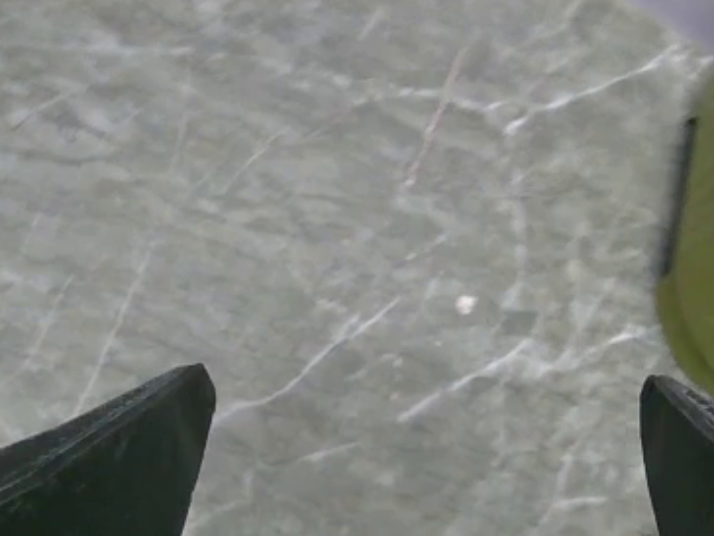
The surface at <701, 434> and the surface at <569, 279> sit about 29.6 cm from each other.
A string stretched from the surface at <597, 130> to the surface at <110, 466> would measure 39.6 cm.
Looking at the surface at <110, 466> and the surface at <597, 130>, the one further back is the surface at <597, 130>.
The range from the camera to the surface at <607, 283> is 40.3 cm.
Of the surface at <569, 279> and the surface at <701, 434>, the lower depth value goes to the surface at <701, 434>.
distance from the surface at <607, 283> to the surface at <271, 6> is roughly 22.7 cm
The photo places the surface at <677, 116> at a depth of 47.9 cm.
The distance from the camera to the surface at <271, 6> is 40.3 cm.
